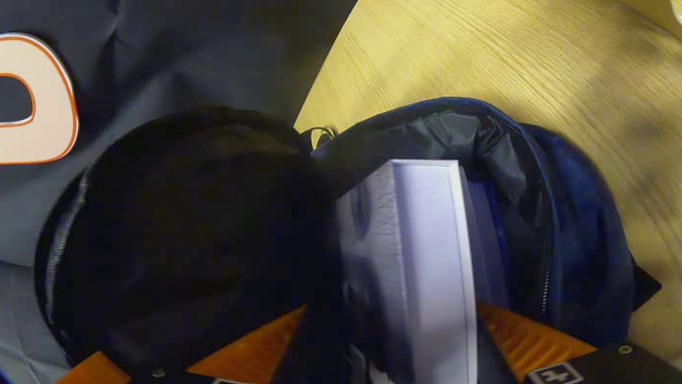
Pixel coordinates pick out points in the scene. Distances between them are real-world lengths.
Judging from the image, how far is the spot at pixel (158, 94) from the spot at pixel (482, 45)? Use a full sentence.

The distance separating the spot at pixel (158, 94) and the spot at pixel (482, 45) is roughly 42.3cm.

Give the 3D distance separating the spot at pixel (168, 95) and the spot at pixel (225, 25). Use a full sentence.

The real-world distance between the spot at pixel (168, 95) and the spot at pixel (225, 25) is approximately 14.4cm.

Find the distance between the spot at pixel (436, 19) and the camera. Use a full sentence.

The depth at the spot at pixel (436, 19) is 25.4cm.

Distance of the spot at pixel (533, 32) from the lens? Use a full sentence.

By my estimate, the spot at pixel (533, 32) is 17.2cm from the camera.

